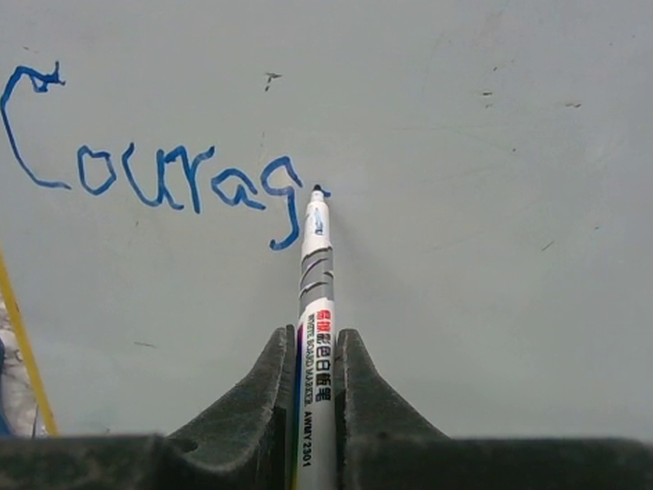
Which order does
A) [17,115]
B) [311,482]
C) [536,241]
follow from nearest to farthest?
1. [311,482]
2. [536,241]
3. [17,115]

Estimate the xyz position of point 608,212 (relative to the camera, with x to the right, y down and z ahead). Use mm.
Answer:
(94, -11, 178)

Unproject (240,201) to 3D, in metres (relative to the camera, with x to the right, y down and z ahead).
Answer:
(-0.032, -0.016, 0.206)

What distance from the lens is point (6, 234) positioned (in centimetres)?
23.7

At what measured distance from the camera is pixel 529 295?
19.7 cm

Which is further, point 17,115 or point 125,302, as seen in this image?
point 125,302

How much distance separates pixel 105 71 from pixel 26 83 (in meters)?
0.034

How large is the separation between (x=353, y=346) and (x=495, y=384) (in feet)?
0.370

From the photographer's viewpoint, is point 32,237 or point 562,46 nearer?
point 562,46

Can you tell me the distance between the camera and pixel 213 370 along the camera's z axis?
0.808ft

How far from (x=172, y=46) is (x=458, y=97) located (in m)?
0.097

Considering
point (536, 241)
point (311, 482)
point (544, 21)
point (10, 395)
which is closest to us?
point (311, 482)

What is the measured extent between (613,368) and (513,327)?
4.2cm

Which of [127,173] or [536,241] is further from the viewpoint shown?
[127,173]

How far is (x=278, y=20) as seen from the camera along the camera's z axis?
0.175 meters

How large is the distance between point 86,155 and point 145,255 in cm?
4.5

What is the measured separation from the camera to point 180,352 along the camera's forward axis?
9.66 inches

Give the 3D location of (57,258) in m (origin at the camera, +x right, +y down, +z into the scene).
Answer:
(-0.116, 0.006, 0.236)

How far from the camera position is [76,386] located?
269mm

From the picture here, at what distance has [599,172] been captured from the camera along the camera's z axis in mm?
173

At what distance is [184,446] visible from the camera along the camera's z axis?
0.074m

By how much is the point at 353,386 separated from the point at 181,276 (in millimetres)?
142

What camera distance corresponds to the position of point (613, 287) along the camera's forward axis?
0.617ft
